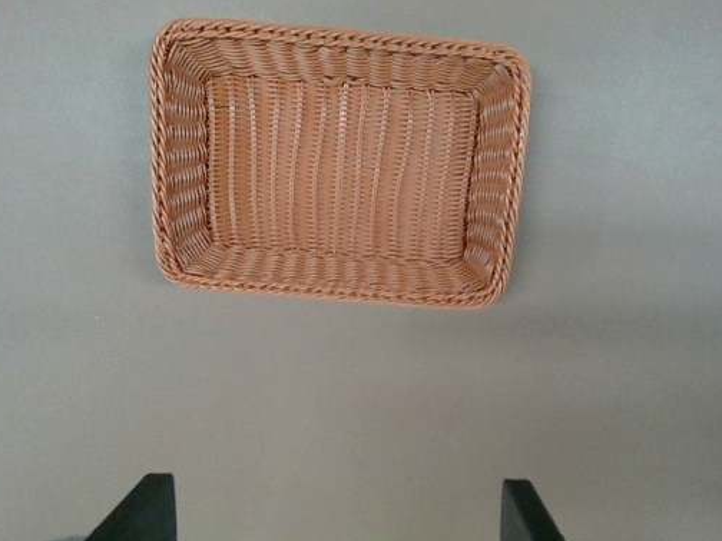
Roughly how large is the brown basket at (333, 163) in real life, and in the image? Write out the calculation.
True size ≈ 34.3 cm
Edge pixels: (152, 150), (522, 177)
Size in the image = √((522 - 152)² + (177 - 150)²) = 371 px
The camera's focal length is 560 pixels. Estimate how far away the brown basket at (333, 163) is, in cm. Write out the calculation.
Depth = focal length × true size / size in the image = 560 × 34.3 / 371 = 51.8 cm
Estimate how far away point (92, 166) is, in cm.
57.4
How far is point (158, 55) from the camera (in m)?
0.490
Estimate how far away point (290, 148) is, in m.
0.566
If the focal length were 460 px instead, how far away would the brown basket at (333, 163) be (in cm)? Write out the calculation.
Depth = focal length × true size / size in the image = 460 × 34.3 / 371 = 42.5 cm
